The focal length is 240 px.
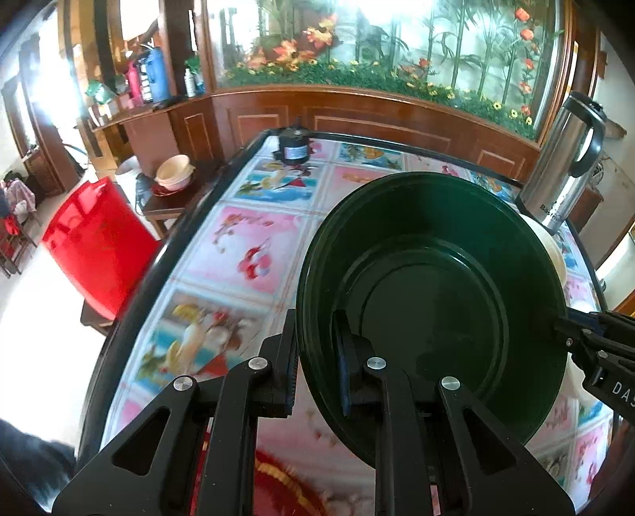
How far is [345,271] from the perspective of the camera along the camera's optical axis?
0.476 feet

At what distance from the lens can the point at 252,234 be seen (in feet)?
1.025

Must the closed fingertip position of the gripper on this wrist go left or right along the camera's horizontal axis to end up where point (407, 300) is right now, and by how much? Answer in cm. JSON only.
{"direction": "right", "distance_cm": 6.3}

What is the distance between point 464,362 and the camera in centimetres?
13.6

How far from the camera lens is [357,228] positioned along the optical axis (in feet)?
0.451

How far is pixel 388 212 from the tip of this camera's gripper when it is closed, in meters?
0.081

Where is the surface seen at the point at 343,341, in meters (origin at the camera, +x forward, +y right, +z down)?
(0.091, 0.011, 0.031)

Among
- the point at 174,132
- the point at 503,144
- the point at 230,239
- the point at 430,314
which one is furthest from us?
the point at 174,132

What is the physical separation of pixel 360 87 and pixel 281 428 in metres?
1.201

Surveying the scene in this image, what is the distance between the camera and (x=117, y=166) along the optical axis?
1311 mm

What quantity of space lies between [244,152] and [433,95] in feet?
3.135

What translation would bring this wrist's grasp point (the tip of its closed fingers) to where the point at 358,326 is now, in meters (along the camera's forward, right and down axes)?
(0.014, 0.027, 0.006)

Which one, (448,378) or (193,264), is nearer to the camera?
(448,378)

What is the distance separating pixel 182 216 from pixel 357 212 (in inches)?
12.12

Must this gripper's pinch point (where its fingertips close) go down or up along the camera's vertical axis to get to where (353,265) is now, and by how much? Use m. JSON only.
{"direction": "up", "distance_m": 0.031}

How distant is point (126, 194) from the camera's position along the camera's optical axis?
4.363 feet

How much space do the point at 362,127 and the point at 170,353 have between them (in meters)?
1.146

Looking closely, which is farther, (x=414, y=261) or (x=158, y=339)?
(x=158, y=339)

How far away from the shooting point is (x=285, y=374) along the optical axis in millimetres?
74

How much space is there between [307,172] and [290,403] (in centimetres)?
38.9

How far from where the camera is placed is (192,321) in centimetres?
23.5

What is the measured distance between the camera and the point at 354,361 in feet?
0.264

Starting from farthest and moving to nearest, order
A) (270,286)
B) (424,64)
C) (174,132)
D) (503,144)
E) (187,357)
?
(174,132), (503,144), (424,64), (270,286), (187,357)

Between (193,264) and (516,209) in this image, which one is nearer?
(193,264)

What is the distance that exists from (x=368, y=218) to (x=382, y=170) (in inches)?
12.59

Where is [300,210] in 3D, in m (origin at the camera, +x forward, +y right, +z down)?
(0.340, -0.020, -0.069)

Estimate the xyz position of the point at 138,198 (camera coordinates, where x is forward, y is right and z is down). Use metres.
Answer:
(1.177, -1.073, -0.373)
